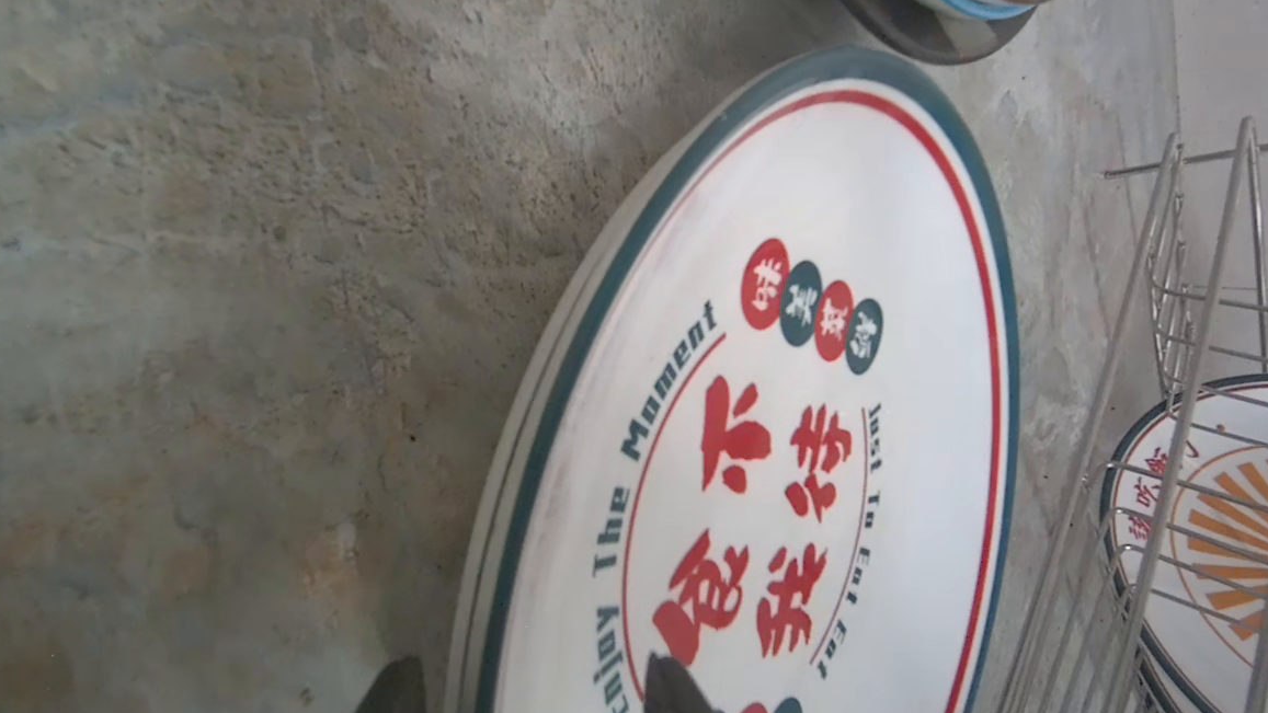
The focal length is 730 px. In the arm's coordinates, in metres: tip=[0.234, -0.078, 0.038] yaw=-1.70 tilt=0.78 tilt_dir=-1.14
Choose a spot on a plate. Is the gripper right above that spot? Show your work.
Plate: at (762, 487)
Where the gripper would land: (489, 675)
Offset right in the image ≈ 0.089 m
Offset up in the image ≈ -0.001 m
Image right, in the arm's axes = (cos(yaw), sin(yaw)) = (cos(-1.70), sin(-1.70)) = (-0.129, -0.992)
Image up, in the arm's axes = (-sin(yaw), cos(yaw)) = (0.992, -0.129)
Move = offset right × image right + offset up × image up = 0.089 × (-0.129, -0.992) + (-0.001) × (0.992, -0.129) = (-0.012, -0.088) m
Target = tip + move = (0.234, -0.078) + (-0.012, -0.088) = (0.222, -0.166) m
Length of the move = √((-0.012)² + (-0.088)²) = 0.089 m
Lined up (within 0.02 m)? 0.089 ≥ 0.02, so no
